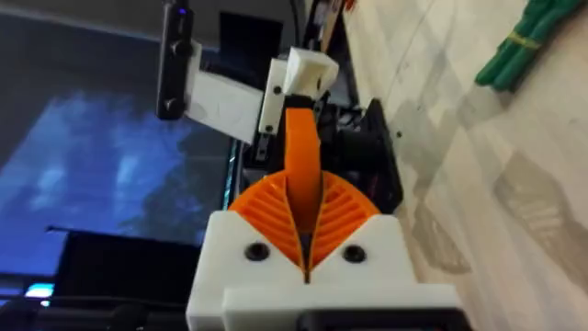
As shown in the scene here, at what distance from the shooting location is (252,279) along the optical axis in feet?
0.407

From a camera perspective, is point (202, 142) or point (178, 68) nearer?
point (178, 68)

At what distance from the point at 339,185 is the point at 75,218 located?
2374mm

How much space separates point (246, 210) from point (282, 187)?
2.3 cm

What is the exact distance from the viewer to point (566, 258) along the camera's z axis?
0.209 m

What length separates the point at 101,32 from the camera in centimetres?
290.6

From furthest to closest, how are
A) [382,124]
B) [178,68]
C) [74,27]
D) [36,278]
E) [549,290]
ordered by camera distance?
[74,27] > [36,278] > [382,124] > [178,68] > [549,290]

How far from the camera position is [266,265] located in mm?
131

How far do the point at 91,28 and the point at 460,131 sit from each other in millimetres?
3424

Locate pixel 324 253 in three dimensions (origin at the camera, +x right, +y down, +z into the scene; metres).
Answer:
(0.011, 0.041, 0.147)

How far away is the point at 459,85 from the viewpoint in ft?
1.137

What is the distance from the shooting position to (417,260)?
0.378m

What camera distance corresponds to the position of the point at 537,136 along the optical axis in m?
0.245

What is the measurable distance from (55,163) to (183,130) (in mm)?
846

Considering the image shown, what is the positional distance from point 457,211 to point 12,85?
3098 mm

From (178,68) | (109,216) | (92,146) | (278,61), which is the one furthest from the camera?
(92,146)

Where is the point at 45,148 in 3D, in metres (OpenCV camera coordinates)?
(-1.688, -0.082, 2.238)

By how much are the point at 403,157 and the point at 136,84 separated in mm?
2768

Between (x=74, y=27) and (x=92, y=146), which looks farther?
(x=74, y=27)

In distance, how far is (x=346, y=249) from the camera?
13.9cm

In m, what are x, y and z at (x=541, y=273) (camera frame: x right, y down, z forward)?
(0.162, 0.075, 0.224)

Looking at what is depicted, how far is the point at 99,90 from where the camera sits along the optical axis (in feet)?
8.503

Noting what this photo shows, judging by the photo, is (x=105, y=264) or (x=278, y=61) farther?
(x=105, y=264)
